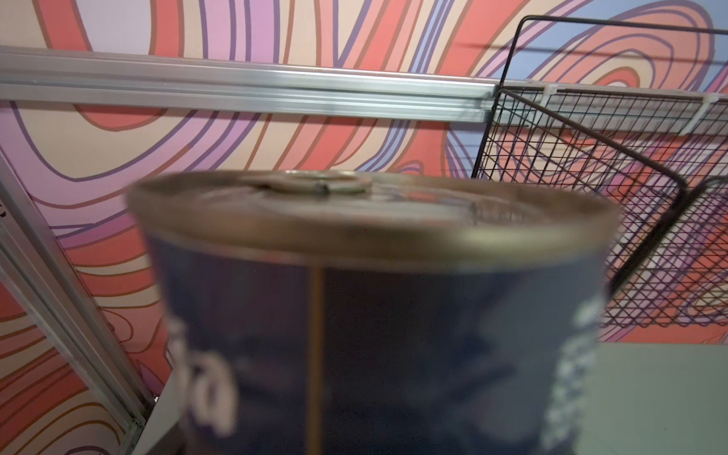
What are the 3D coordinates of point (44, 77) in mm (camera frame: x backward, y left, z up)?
(-199, 234, 103)

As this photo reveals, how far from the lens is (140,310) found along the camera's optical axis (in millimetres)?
373

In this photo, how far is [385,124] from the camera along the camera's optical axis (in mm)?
282

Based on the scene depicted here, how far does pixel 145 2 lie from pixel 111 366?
0.43 meters

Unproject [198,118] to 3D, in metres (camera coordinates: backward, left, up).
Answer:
(-0.255, 0.152, 0.094)

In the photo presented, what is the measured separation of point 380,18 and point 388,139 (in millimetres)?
98

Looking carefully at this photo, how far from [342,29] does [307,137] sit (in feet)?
0.30

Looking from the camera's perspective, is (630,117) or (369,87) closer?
(369,87)

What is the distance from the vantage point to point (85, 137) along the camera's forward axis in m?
0.25

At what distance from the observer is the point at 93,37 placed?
0.693 feet

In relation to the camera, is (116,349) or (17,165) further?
(116,349)

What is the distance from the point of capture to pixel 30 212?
272mm

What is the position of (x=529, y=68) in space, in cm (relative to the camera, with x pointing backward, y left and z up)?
(-27.1, -15.6, 14.1)

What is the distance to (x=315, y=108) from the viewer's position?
23.3 cm

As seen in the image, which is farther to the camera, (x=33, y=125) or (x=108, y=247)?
(x=108, y=247)

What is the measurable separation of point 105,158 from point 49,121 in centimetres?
4.5

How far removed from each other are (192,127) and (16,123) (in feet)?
0.46

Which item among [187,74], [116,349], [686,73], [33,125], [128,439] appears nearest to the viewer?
[187,74]

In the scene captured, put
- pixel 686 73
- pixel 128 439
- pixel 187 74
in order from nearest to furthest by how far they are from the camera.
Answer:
pixel 187 74 → pixel 686 73 → pixel 128 439

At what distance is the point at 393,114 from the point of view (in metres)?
0.24

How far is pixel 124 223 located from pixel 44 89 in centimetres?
13.6

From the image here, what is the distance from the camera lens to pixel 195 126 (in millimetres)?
259

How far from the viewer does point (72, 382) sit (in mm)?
361
